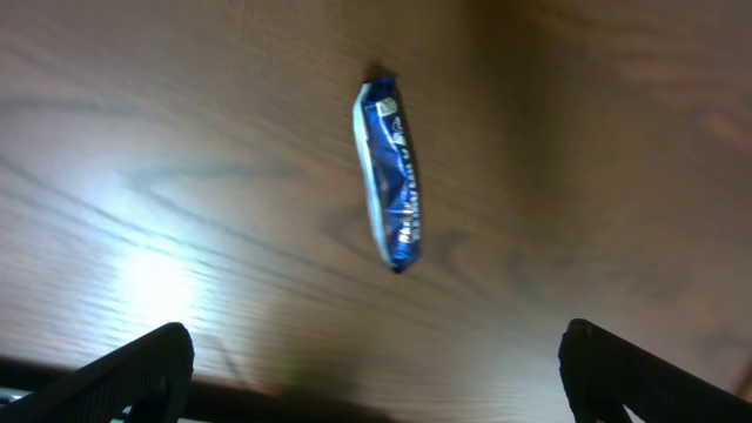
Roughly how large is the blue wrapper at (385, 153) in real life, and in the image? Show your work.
True size ~ 14.3 cm
Endpoints: (372, 80), (406, 267)
Size in pixels = sqrt((406 - 372)**2 + (267 - 80)**2) = 190 px
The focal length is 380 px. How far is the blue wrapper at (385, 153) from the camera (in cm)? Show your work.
Depth = focal length * true size / size in pixels = 380 * 14.3 / 190 = 28.6 cm
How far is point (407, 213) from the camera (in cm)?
28.8
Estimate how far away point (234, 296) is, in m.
0.301
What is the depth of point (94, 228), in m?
0.263
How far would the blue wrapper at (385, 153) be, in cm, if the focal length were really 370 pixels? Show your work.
Depth = focal length * true size / size in pixels = 370 * 14.3 / 190 = 27.8 cm
